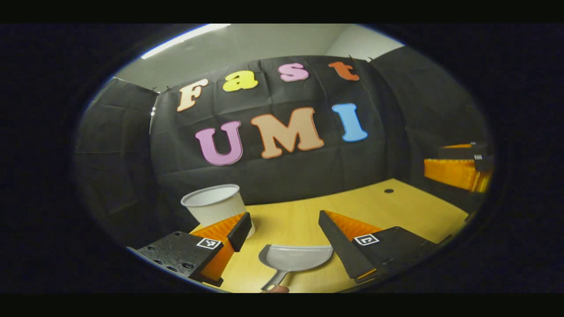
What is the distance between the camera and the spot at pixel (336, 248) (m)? about 0.080 m
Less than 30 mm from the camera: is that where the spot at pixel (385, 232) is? no
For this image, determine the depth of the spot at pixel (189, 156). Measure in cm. about 65.0 cm
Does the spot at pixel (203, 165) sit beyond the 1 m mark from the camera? no
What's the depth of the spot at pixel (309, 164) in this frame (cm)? about 63.7 cm
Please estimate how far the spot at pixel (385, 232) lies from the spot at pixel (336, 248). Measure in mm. about 39 mm
